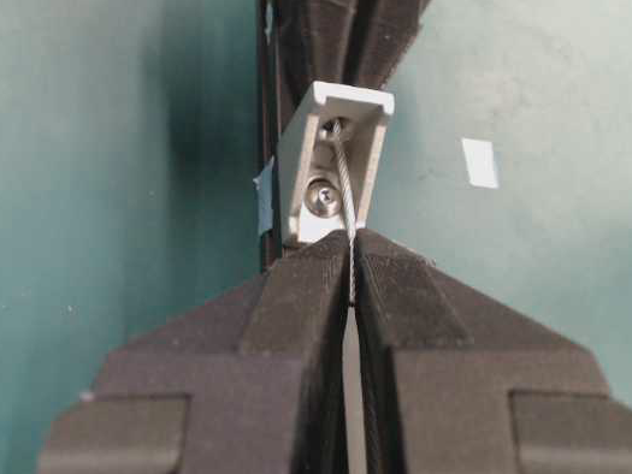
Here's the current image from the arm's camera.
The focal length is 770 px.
depth to the point at [458, 266]: 9.1 inches
d(the point at [236, 424], the point at [110, 390]): 0.5 inches
the point at [143, 46] depth estimate: 9.0 inches
the point at [92, 279] vs the point at [223, 75] nearer: the point at [92, 279]
the point at [143, 46] → the point at [570, 314] length: 6.1 inches
the point at [236, 424] camera distance: 2.4 inches
